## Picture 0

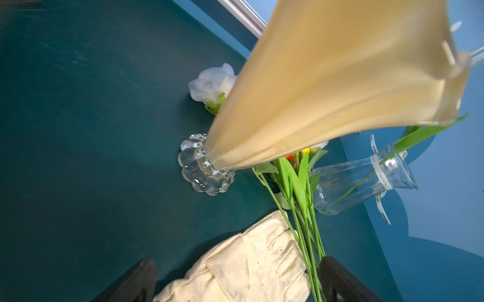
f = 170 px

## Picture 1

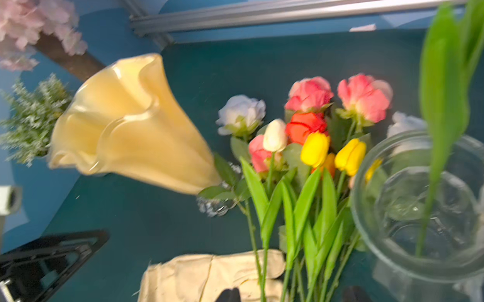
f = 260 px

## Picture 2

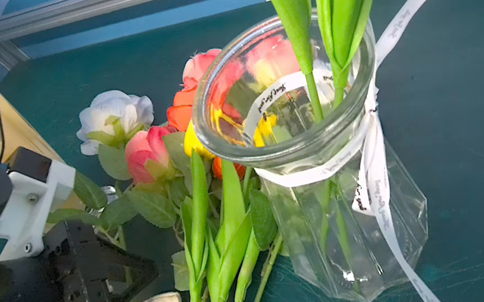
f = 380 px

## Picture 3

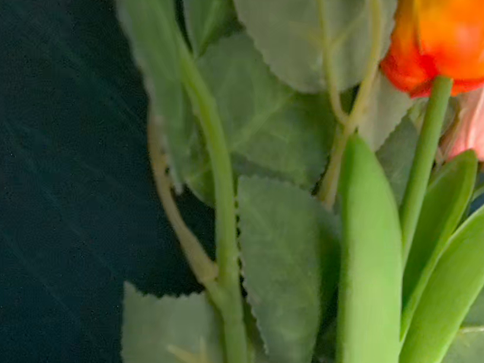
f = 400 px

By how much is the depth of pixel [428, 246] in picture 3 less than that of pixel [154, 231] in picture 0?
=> 7.7 centimetres
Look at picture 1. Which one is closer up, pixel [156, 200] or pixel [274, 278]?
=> pixel [274, 278]
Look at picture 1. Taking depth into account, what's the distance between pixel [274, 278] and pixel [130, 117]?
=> approximately 26.0 centimetres
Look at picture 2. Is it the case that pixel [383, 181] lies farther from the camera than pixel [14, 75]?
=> no
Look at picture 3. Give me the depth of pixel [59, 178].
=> approximately 8.8 centimetres
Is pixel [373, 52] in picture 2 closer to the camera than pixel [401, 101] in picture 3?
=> no
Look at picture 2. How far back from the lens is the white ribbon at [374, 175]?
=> approximately 19.5 centimetres
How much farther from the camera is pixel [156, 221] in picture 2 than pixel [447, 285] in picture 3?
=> 29.3 centimetres
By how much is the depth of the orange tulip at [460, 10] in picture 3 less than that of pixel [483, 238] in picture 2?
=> 17.8 centimetres
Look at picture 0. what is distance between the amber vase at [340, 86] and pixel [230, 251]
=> approximately 19.5 centimetres
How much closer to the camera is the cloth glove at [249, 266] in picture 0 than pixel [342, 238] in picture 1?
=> 9.3 centimetres
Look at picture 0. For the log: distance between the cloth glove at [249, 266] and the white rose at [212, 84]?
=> approximately 23.6 centimetres
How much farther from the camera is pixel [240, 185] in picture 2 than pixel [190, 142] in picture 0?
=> 13.6 centimetres
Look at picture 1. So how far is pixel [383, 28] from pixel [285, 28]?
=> approximately 21.3 centimetres
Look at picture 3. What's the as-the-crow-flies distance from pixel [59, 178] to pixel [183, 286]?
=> approximately 3.5 centimetres
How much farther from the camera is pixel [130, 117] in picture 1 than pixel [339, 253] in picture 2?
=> 3.9 centimetres
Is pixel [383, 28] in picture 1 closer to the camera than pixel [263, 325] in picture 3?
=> no
